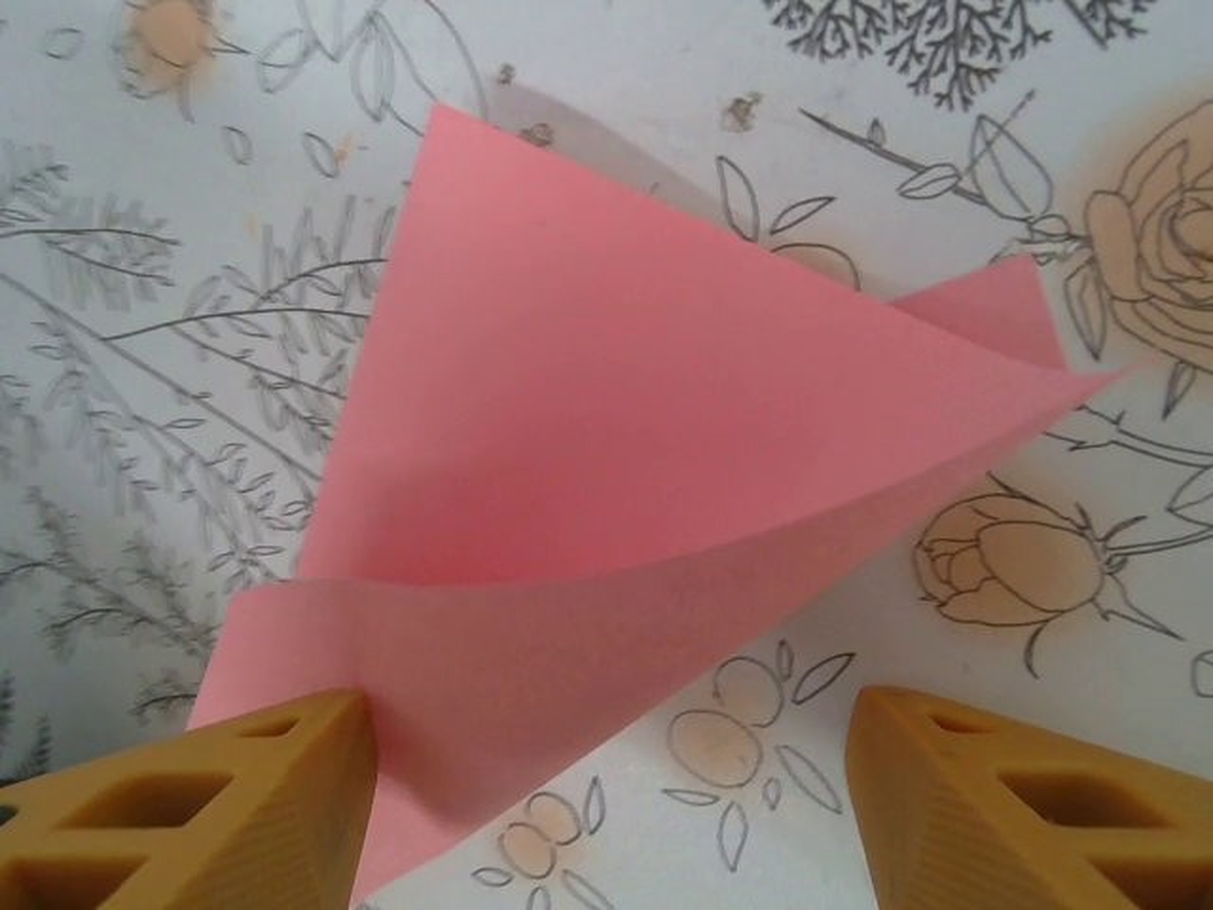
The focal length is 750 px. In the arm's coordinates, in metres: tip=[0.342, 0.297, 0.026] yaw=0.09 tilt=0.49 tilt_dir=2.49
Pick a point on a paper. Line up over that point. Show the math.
Paper: pixel (626, 382)
Where the gripper would land: (612, 725)
Gap right in the image: about 0.002 m
Gap up in the image: about 0.043 m
Image right, in the arm's axes = (cos(yaw), sin(yaw)) = (cos(0.09), sin(0.09)) = (0.996, 0.090)
Image up, in the arm's axes = (-sin(yaw), cos(yaw)) = (-0.090, 0.996)
Move = gap right * image right + gap up * image up = 0.002 * (0.996, 0.090) + 0.043 * (-0.090, 0.996) = (-0.002, 0.043) m
Goal = tip + move = (0.342, 0.297) + (-0.002, 0.043) = (0.340, 0.340) m
Distance to move = sqrt((-0.002)^2 + 0.043^2) = 0.043 m
Lined up before moving (within 0.02 m)? 0.043 >= 0.02, so no
